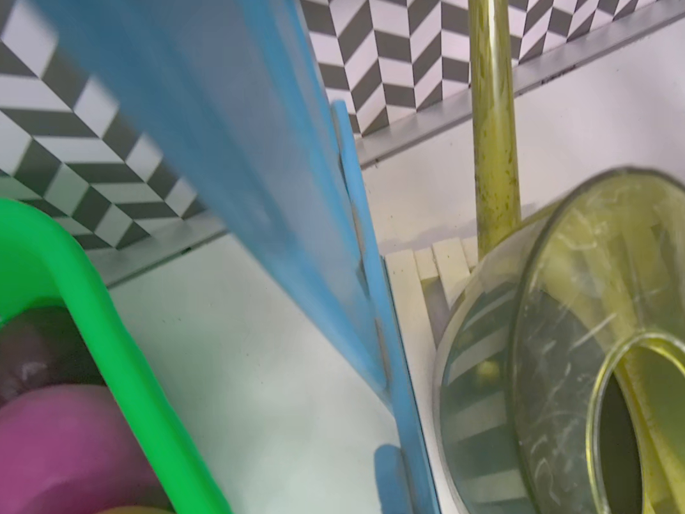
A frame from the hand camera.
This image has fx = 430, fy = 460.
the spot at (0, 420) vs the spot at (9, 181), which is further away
the spot at (9, 181)

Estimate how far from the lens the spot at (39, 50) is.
about 229 mm

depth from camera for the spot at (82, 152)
about 277 mm

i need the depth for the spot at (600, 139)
about 324 mm

